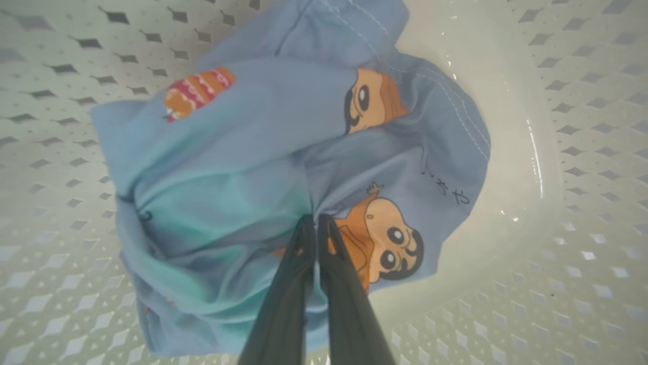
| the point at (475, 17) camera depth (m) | 0.123 |
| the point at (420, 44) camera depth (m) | 0.131 |
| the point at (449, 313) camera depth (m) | 0.153 |
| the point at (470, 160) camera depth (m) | 0.131 |
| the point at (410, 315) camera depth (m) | 0.165 |
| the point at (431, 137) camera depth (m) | 0.128 |
